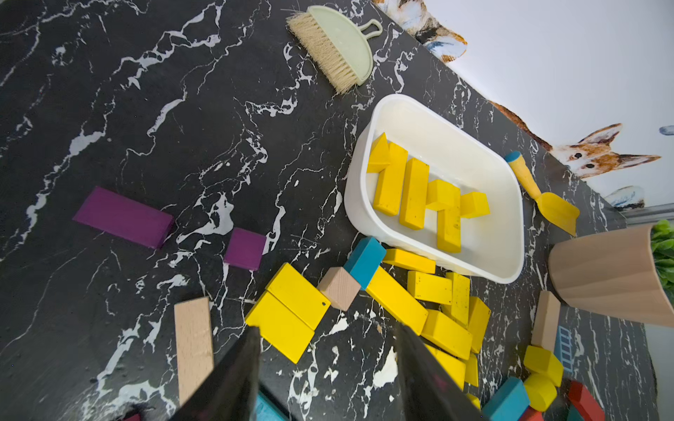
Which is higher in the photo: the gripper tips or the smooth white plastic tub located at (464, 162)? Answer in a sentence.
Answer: The smooth white plastic tub located at (464, 162) is higher in the photo.
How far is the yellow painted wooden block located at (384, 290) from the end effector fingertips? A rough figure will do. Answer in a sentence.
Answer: Measured from the fingertips, the yellow painted wooden block located at (384, 290) is 18 cm away.
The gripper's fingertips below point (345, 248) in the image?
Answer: Yes.
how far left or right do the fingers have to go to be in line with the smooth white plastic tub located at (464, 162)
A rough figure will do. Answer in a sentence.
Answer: The left/right displacement of the smooth white plastic tub located at (464, 162) relative to the tool tip is 19 cm to the right.
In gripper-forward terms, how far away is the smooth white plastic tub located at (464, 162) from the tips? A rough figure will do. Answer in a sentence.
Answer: The approach depth from the fingertips to the smooth white plastic tub located at (464, 162) is about 27 cm.
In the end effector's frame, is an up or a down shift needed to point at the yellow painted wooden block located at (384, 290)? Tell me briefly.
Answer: Move the gripper down.
